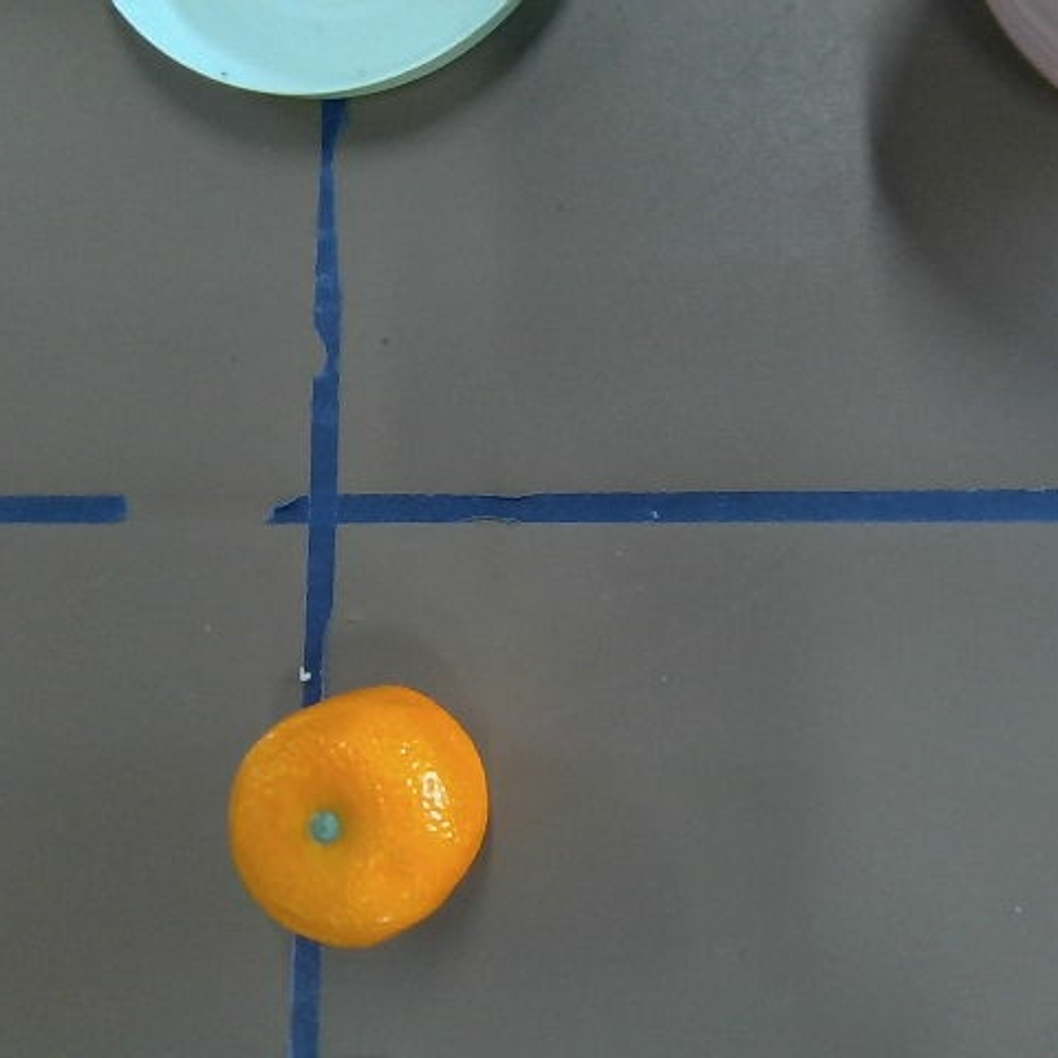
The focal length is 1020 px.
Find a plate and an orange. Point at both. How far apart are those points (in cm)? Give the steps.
Plate: at (316, 49), depth ≈ 35.4 cm
Orange: at (360, 805), depth ≈ 28.4 cm
Difference in the image plane ≈ 24.7 cm
Depth difference = 35.4 - 28.4 = 7.0 cm
Distance = sqrt(difference in the image plane^2 + depth difference^2) = sqrt(24.7^2 + 7.0^2) = 25.7 cm
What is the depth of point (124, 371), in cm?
36.3
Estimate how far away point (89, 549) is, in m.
0.361
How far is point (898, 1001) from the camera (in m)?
0.317
